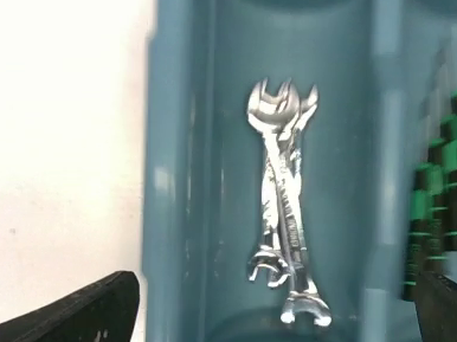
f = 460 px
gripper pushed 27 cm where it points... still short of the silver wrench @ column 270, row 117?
no
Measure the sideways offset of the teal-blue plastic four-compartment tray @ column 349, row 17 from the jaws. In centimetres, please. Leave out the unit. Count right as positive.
+4.5
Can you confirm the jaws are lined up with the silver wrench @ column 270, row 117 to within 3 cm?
no
